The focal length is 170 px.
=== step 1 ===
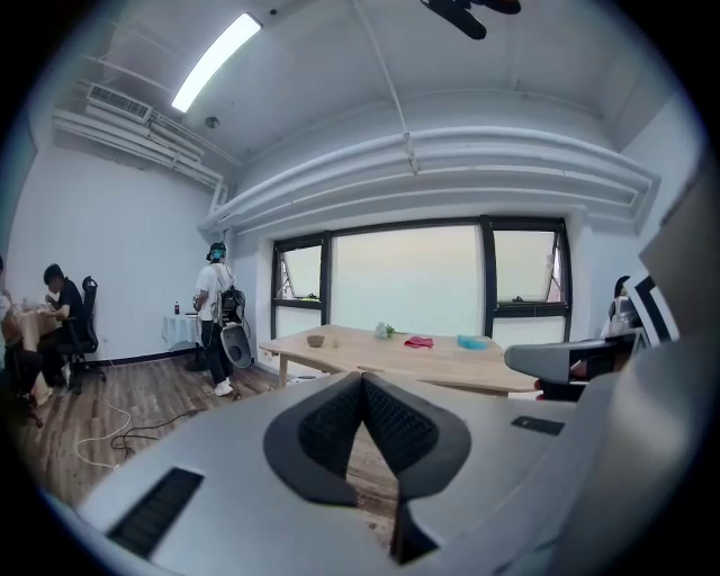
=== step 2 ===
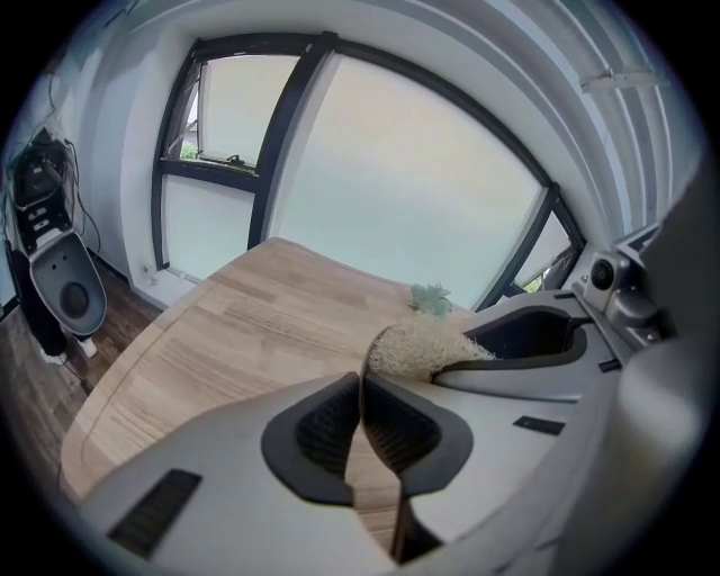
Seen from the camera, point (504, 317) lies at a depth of 0.09 m.
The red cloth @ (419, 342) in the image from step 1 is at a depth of 0.99 m.
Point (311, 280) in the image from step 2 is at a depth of 0.45 m.
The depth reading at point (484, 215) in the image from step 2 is 0.88 m.
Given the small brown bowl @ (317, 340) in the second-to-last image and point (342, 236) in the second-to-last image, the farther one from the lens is point (342, 236) in the second-to-last image.
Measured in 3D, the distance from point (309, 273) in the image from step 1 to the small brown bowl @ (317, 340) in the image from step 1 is 1.48 m.
